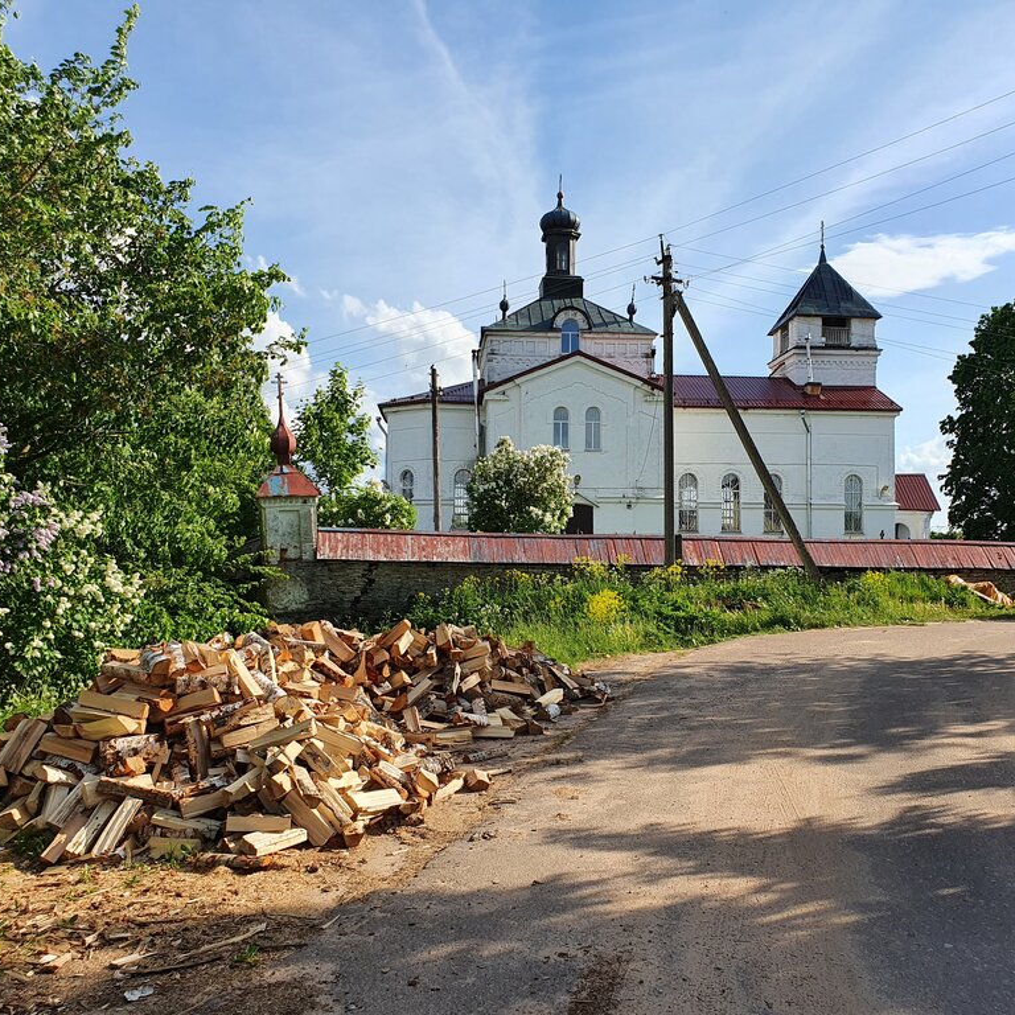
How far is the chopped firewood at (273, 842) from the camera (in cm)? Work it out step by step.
Edge pixels: (239, 846), (307, 839)
Real size ≈ 40.1 cm
Apparent size = √((307 - 239)² + (846 - 839)²) = 68 px
Focal length ≈ 950 px
Depth = focal length × real size / apparent size = 950 × 40.1 / 68 = 560.2 cm
